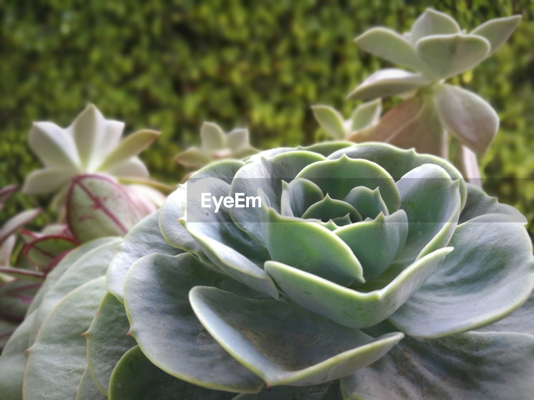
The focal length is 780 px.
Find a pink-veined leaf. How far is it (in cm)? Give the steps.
Pixel: (99, 208)
Edges: (66, 196), (137, 222)
Size in pixels = √((137 − 66)² + (222 − 196)²) = 76 px
Physical size ≈ 3.9 cm
Depth = focal length × physical size / size in pixels = 780 × 3.9 / 76 = 40.0 cm
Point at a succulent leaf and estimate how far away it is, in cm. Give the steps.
Pixel: (287, 341)
Edges: (191, 306), (377, 358)
Size in pixels = √((377 − 191)² + (358 − 306)²) = 193 px
Physical size ≈ 7.1 cm
Depth = focal length × physical size / size in pixels = 780 × 7.1 / 193 = 28.7 cm
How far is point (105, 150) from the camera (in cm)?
50.2
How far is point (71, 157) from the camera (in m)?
0.490
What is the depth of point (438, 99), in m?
0.424
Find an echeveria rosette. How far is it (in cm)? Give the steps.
Pixel: (429, 87)
Edges: (430, 8), (434, 152)
Size in pixels = √((434 − 430)² + (152 − 8)²) = 144 px
Physical size ≈ 7.8 cm
Depth = focal length × physical size / size in pixels = 780 × 7.8 / 144 = 42.2 cm
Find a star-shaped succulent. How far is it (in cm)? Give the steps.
Pixel: (89, 155)
Edges: (32, 150), (142, 161)
Size in pixels = √((142 − 32)² + (161 − 150)²) = 111 px
Physical size ≈ 7.0 cm
Depth = focal length × physical size / size in pixels = 780 × 7.0 / 111 = 49.2 cm
